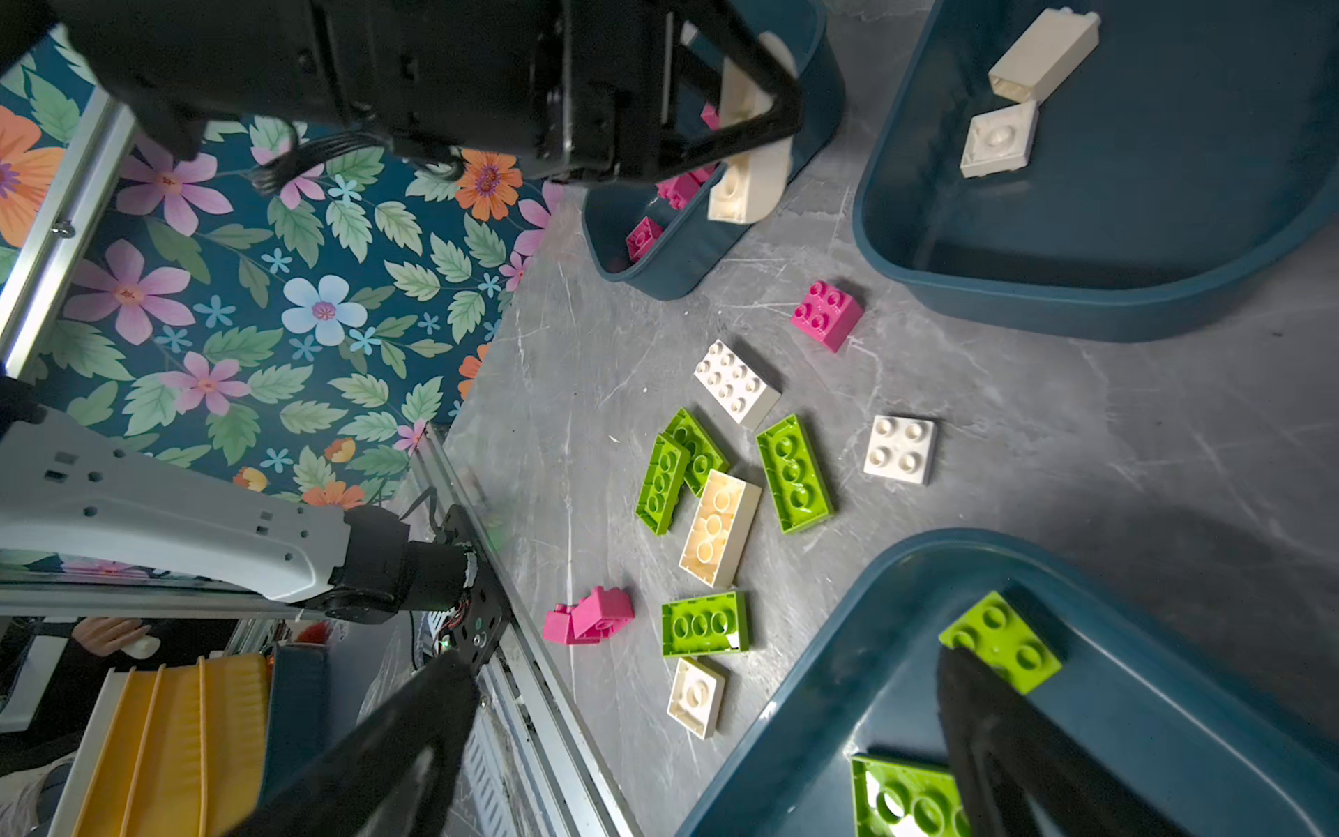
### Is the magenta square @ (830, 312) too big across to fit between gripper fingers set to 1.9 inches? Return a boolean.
False

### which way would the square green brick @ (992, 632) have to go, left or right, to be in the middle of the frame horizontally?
Left

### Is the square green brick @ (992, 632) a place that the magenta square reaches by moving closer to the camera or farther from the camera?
Closer

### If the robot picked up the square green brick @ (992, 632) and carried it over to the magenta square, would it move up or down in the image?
Up

